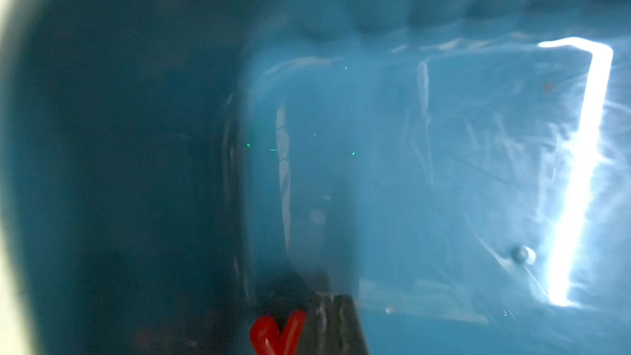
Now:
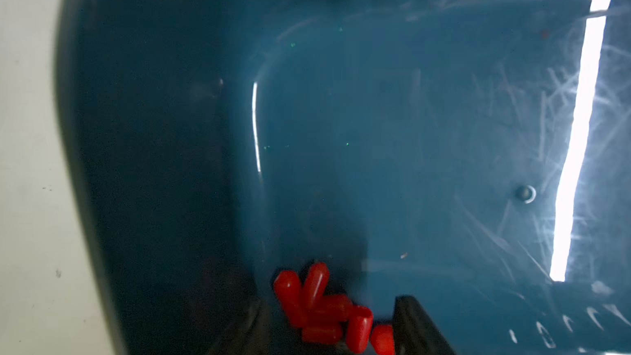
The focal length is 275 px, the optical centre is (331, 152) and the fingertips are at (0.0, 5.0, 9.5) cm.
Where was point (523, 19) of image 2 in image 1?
[525, 70]
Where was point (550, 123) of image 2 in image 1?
[551, 181]
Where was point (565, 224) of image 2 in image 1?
[562, 290]
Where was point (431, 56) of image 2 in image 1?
[424, 102]
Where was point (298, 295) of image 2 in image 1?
[276, 345]
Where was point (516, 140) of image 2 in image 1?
[513, 197]
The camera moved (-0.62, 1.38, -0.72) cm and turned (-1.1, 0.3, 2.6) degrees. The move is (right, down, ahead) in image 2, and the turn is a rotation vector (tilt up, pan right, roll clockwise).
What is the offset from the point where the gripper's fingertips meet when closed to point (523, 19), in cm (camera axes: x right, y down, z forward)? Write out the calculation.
Same point in image 1: (525, 70)
Lens distortion: small, but non-square pixels can throw off triangulation
Depth: about 9.3 cm
Right of the camera: about 6.5 cm
Down from the camera: about -4.2 cm
From the fingertips = (right, down, depth) - fingertips = (6.5, -4.2, 9.3) - (0.0, 5.0, 9.5) = (6.5, -9.2, -0.2) cm
Is that point where the fingertips would close? no
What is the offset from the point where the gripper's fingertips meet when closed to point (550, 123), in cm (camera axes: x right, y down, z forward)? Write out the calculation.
Same point in image 1: (551, 181)
Lens distortion: small
Without the rotation = (551, 181) rotated by (1.1, -0.3, -2.6) degrees = (549, 166)
Disparity in y = 166 - 123 = 43 px
Pixels from centre = 166 - 152 = 14 px
Depth = (focal length * move down - pixels from centre * move ahead) / disparity = (275 * 1.38 - 14 * (-0.72)) / 43 = (379.5 - (-10.08)) / 43 = 389.58 / 43 = 9.1 cm
Right of the camera = (x - centre x) * depth / focal length = (550 - 331) * 9.1 / 275 = 7.2 cm
Down from the camera = (y - centre y) * depth / focal length = (123 - 152) * 9.1 / 275 = -1.0 cm
From the fingertips = (right, down, depth) - fingertips = (7.2, -1.0, 9.1) - (0.0, 5.0, 9.5) = (7.2, -6.0, -0.4) cm
Is that point where the fingertips would close? no
